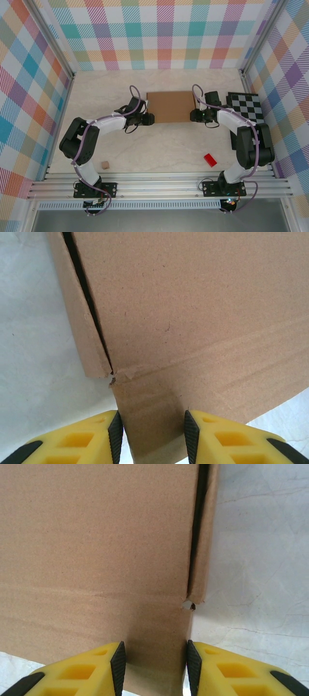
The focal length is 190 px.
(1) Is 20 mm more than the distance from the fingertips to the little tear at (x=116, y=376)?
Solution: No
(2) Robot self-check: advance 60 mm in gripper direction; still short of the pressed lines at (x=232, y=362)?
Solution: No
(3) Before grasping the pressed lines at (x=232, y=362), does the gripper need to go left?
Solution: No
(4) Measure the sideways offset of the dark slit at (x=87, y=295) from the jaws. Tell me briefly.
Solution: Around 28 mm left.
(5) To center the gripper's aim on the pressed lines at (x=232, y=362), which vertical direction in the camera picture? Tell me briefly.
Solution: Shift up, then it points at the pressed lines at (x=232, y=362).
